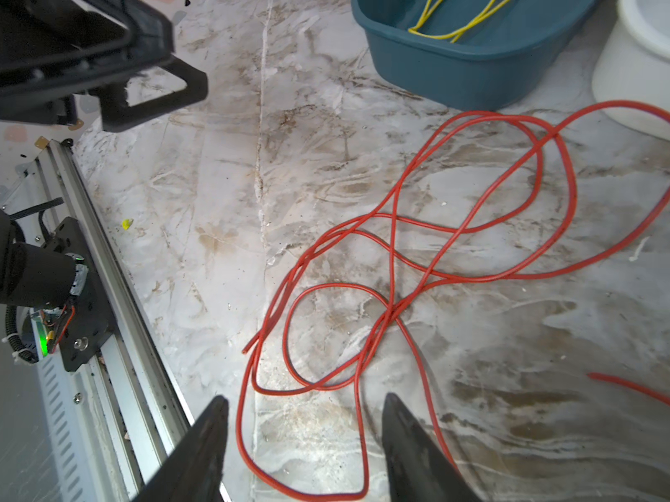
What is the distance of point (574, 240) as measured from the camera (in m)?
0.201

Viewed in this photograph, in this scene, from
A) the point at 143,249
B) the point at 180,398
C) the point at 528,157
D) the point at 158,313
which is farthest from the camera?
the point at 143,249

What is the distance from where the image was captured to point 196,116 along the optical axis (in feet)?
1.151

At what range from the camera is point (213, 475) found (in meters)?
0.078

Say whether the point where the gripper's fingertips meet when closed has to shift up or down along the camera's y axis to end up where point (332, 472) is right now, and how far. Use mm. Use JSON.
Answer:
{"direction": "down", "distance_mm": 92}

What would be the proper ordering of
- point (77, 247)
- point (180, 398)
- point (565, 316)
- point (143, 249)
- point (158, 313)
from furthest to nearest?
point (77, 247)
point (143, 249)
point (158, 313)
point (180, 398)
point (565, 316)

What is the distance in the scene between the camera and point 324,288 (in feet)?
0.773

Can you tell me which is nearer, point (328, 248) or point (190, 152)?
point (328, 248)

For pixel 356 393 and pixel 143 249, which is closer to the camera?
pixel 356 393

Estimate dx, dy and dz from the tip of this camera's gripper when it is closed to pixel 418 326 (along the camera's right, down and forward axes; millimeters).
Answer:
(69, 0, 115)

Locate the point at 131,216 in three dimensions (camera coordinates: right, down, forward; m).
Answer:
(-0.259, -0.042, 0.331)

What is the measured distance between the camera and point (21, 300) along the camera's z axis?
0.259 metres

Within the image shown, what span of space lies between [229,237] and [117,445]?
20.8 cm

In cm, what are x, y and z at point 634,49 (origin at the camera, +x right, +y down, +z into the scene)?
(15.9, -10.2, 17.1)

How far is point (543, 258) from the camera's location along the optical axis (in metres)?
0.202

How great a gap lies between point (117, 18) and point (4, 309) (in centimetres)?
47.9

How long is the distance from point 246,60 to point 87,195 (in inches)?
11.42

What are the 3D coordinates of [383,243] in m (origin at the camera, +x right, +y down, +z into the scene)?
(0.037, -0.006, 0.232)

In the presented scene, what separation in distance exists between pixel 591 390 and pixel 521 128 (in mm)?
169

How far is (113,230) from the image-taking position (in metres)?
0.333

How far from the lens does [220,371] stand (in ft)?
0.781

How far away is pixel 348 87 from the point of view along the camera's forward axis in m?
0.293

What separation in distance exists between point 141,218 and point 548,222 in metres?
0.400

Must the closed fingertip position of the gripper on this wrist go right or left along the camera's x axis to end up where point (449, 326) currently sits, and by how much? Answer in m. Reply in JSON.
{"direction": "right", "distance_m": 0.088}

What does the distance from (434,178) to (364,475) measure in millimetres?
207

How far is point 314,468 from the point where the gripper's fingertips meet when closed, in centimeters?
14.0
